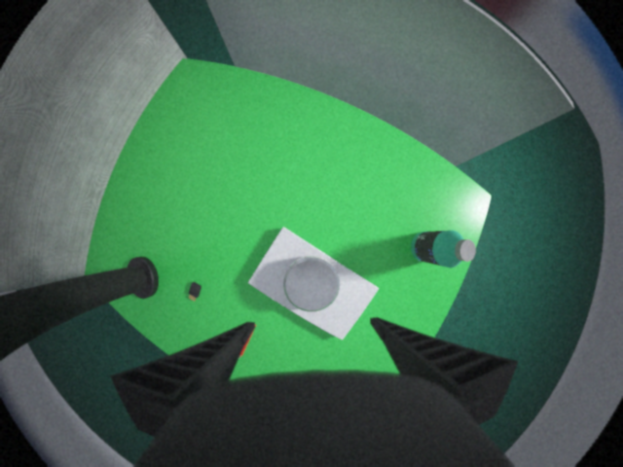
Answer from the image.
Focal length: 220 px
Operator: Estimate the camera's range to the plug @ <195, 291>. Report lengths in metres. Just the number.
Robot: 0.360
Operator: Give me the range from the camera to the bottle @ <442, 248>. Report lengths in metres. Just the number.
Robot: 0.275
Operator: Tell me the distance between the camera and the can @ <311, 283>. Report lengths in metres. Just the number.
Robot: 0.316
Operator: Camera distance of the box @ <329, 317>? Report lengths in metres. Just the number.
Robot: 0.350
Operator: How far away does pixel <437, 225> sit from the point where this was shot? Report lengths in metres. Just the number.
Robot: 0.374
